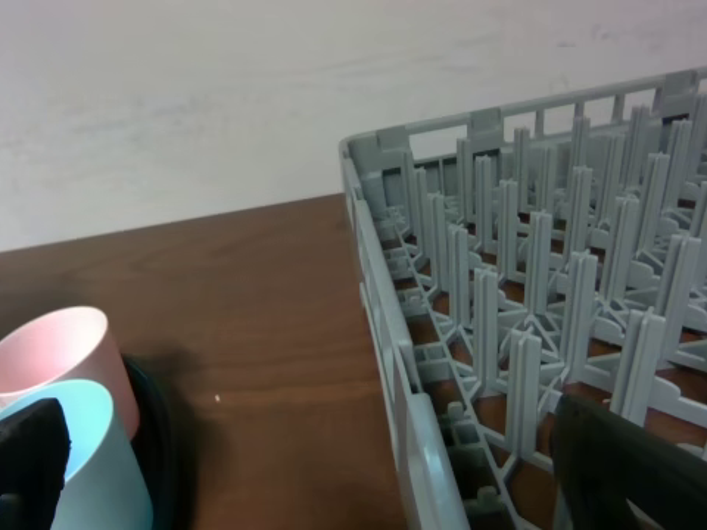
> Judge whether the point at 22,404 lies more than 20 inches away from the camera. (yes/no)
no
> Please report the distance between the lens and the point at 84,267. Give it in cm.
Estimated at 54.6 centimeters.
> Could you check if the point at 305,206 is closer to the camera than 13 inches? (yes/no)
no
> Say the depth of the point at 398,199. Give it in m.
Looks like 0.516 meters.
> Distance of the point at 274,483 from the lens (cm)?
It's about 27.3 centimeters away.
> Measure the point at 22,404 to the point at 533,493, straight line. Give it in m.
approx 0.258 meters
